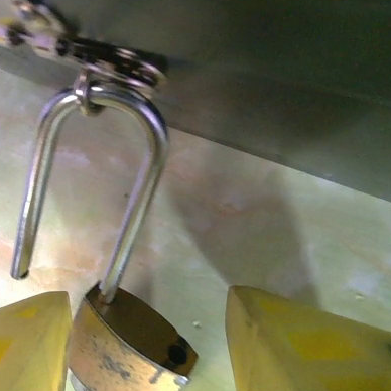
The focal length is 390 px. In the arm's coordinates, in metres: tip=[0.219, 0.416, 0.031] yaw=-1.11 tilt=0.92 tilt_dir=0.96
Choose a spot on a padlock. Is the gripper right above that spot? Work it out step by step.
Padlock: pixel (128, 347)
Where the gripper would land: (151, 308)
Offset right in the image ≈ -0.003 m
Offset up in the image ≈ -0.008 m
Image right, in the arm's axes = (cos(yaw), sin(yaw)) = (cos(-1.11), sin(-1.11)) = (0.445, -0.896)
Image up, in the arm's axes = (-sin(yaw), cos(yaw)) = (0.896, 0.445)
Move = offset right × image right + offset up × image up = -0.003 × (0.445, -0.896) + (-0.008) × (0.896, 0.445) = (-0.009, -0.001) m
Goal = tip + move = (0.219, 0.416) + (-0.009, -0.001) = (0.210, 0.415) m
Distance to move = √((-0.009)² + (-0.001)²) = 0.009 m
Lined up (within 0.02 m)? 0.009 < 0.02, so yes
